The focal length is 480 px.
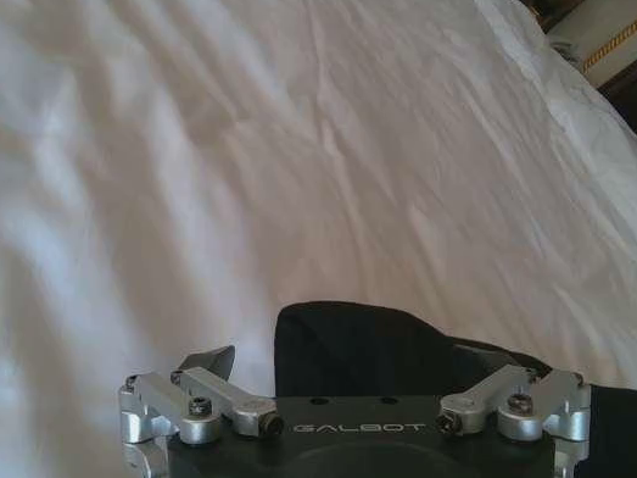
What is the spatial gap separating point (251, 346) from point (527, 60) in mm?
1357

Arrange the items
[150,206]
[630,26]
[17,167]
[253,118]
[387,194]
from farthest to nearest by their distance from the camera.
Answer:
[630,26]
[387,194]
[253,118]
[150,206]
[17,167]

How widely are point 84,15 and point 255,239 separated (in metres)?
0.177

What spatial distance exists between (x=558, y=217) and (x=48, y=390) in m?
0.776

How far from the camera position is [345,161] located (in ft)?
1.251

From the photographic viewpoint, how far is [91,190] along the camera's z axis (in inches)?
8.78

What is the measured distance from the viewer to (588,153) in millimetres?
1112

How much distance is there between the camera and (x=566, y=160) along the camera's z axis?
99.3 centimetres

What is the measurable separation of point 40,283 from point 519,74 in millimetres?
1267

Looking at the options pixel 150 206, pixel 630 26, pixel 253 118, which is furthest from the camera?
pixel 630 26

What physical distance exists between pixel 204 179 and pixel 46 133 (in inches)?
3.12

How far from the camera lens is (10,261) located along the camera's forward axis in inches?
7.24

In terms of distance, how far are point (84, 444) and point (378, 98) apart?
0.425 metres

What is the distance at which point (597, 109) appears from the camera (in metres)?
1.254

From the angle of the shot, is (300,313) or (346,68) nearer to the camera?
(300,313)

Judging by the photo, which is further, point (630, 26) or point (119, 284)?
point (630, 26)

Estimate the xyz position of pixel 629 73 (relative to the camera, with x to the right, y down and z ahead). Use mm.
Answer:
(1338, -711, 2059)

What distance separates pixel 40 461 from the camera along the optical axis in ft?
0.511

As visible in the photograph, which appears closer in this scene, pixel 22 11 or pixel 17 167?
pixel 17 167

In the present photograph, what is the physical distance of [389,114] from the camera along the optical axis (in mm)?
503

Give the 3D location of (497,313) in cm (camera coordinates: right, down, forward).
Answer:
(15.8, 6.6, 42.3)

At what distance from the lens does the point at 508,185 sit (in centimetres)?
67.6

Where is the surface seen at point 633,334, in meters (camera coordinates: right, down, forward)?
(0.418, 0.127, 0.629)
